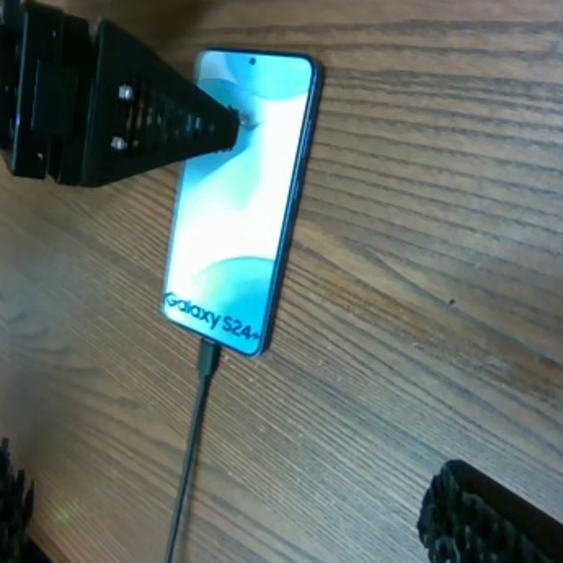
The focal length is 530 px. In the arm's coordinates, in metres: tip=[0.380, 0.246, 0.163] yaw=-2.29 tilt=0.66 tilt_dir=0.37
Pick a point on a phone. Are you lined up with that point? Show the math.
Phone: at (240, 181)
Spot straight below the gripper: (460, 326)
Error right in the image: about -0.114 m
Error up in the image: about 0.066 m
Image right, in the arm's axes = (cos(yaw), sin(yaw)) = (cos(-2.29), sin(-2.29)) = (-0.659, -0.752)
Image up, in the arm's axes = (-sin(yaw), cos(yaw)) = (0.752, -0.659)
Move = error right * image right + error up * image up = -0.114 * (-0.659, -0.752) + 0.066 * (0.752, -0.659) = (0.125, 0.042) m
New position = tip + move = (0.380, 0.246) + (0.125, 0.042) = (0.505, 0.288) m
Length of the move = sqrt(0.125^2 + 0.042^2) = 0.132 m
Lined up (within 0.02 m)? 0.132 >= 0.02, so no
